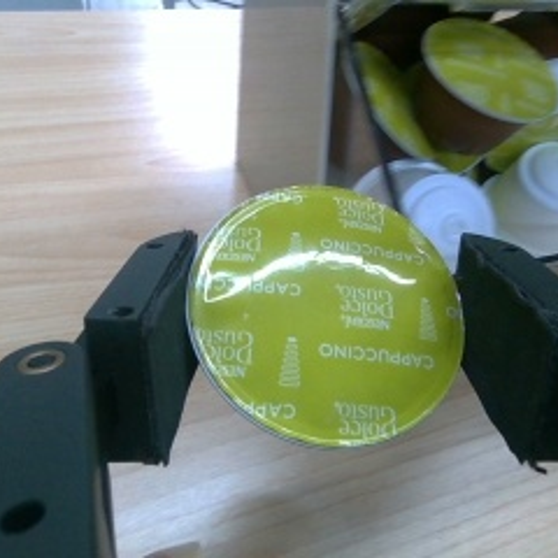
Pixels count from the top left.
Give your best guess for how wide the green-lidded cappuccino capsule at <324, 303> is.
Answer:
I'd put it at 4.9 cm.
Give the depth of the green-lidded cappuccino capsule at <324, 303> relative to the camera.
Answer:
I'd estimate 8.7 cm.
